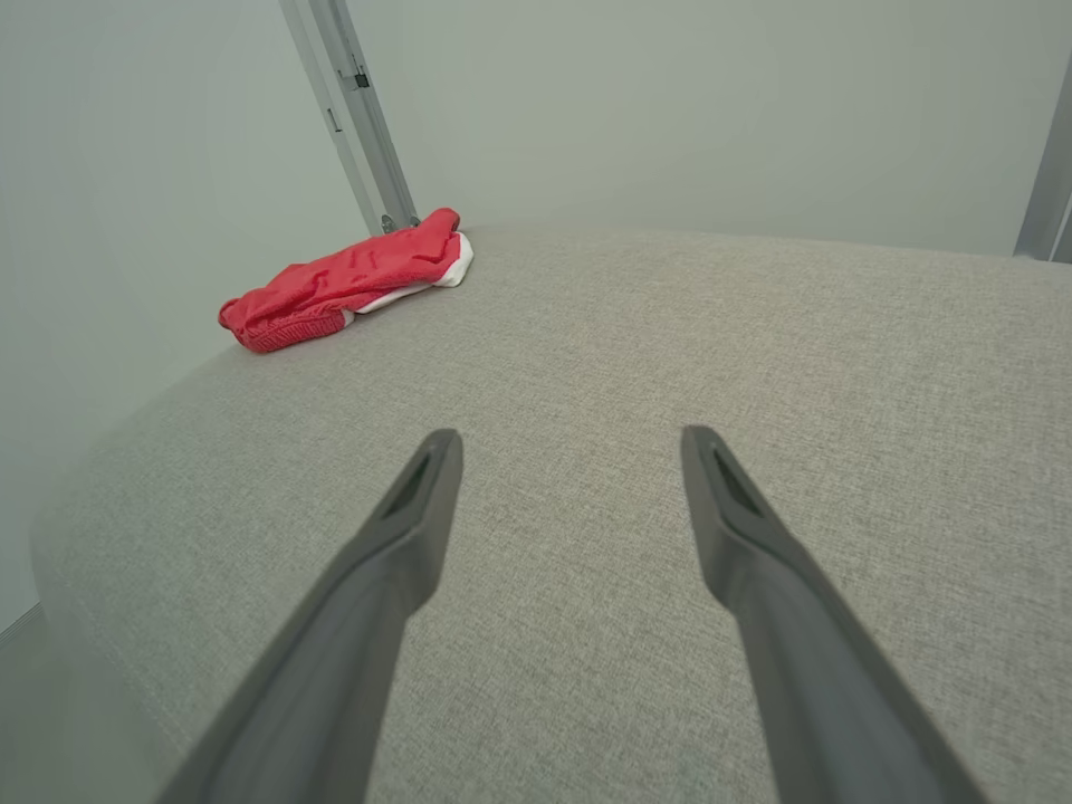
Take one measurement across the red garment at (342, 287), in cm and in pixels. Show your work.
Real span ≈ 22.1 cm
Endpoints: (230, 329), (466, 241)
Span in pixels = √((466 − 230)² + (329 − 241)²) = 252 px
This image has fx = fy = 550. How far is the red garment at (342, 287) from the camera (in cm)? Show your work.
Depth = focal length × real span ÷ span in pixels = 550 × 22.1 ÷ 252 = 48.2 cm
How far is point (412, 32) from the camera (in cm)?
85.3
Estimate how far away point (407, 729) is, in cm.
20.2
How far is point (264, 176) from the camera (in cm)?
82.1
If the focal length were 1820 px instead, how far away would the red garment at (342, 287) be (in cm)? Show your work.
Depth = focal length × real span ÷ span in pixels = 1820 × 22.1 ÷ 252 = 159.6 cm
